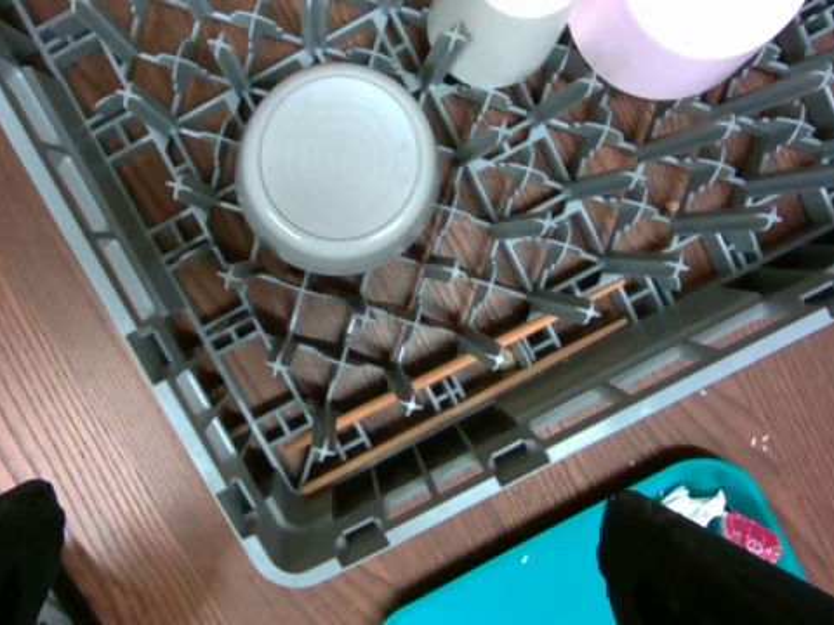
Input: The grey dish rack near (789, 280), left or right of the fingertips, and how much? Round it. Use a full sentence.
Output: Lining my fingers up with the grey dish rack near (789, 280) takes a sideways move of 11 in right.
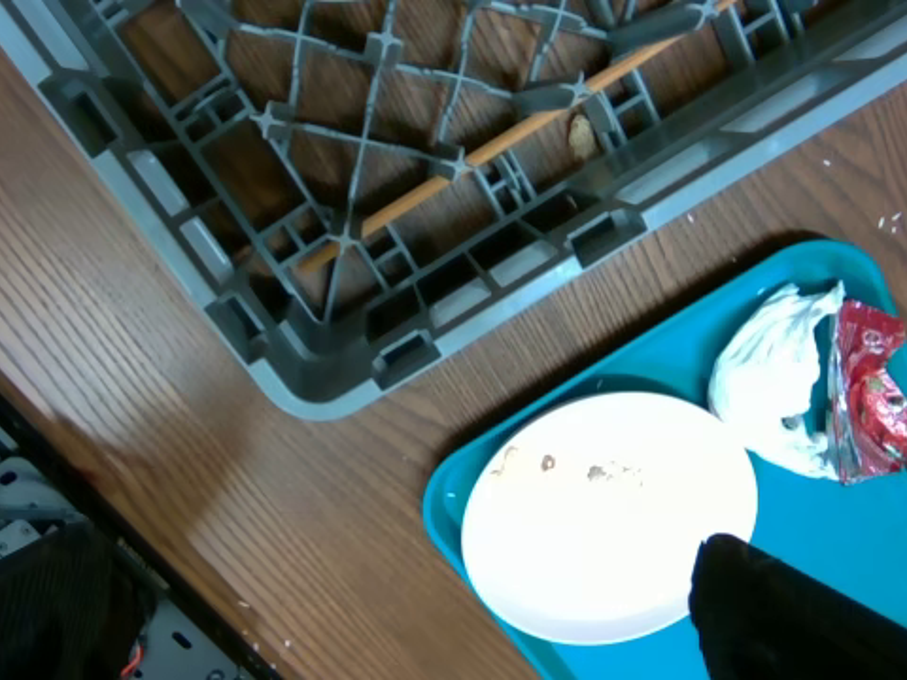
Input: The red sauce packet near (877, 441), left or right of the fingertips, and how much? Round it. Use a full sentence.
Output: Lining my fingers up with the red sauce packet near (877, 441) takes a sideways move of 12 in right.
